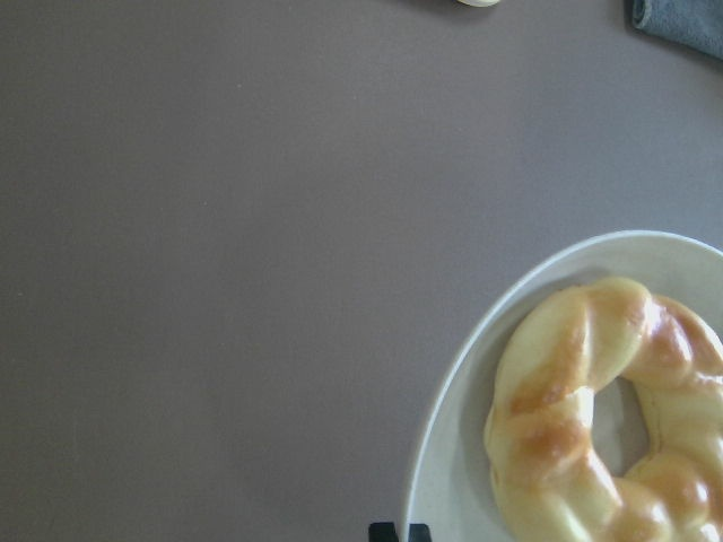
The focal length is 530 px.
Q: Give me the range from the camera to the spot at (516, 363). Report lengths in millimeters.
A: about 174 mm
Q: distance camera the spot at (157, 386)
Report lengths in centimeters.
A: about 23.9 cm
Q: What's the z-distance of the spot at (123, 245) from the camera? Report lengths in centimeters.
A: about 24.1 cm
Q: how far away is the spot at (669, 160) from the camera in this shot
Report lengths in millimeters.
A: about 379 mm
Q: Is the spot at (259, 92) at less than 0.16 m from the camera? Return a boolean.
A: false
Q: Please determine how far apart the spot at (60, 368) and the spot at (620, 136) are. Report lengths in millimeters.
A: about 365 mm
